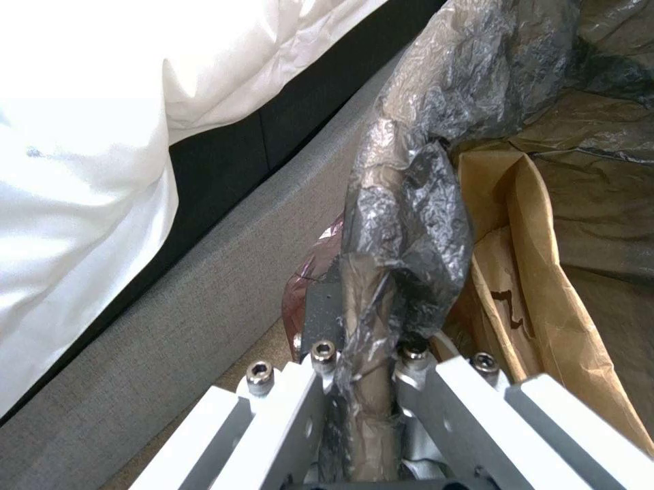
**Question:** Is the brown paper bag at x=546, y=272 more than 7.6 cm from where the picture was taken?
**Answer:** Yes.

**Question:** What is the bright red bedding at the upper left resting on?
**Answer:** The bedding at the upper left is white, not red, and it lies over a black surface.

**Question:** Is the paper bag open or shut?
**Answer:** It is open.

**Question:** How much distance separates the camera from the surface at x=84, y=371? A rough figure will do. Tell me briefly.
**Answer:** From where the picture was taken, the surface at x=84, y=371 is about 37 cm away.

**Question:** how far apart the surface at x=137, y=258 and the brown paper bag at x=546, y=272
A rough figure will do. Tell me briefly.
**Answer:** Going straight from the surface at x=137, y=258 to the brown paper bag at x=546, y=272 covers 32 cm.

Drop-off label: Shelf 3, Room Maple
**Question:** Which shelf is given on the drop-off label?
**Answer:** Shelf 3

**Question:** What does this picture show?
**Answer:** A gripper holds a rim wrapped in thin, see-through plastic, with a brown paper bag on one side and white bedding above a grey fabric base on the other.

